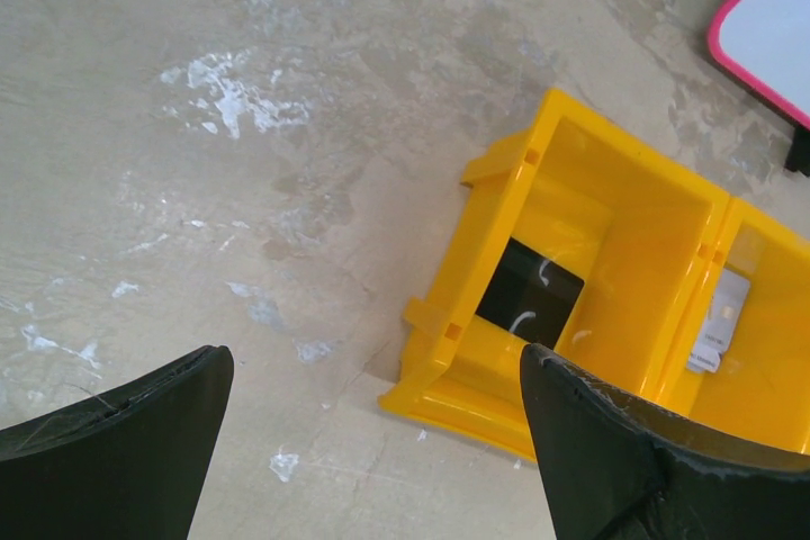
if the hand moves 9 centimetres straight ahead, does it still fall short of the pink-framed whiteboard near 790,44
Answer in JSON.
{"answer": true}
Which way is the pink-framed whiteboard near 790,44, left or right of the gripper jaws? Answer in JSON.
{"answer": "right"}
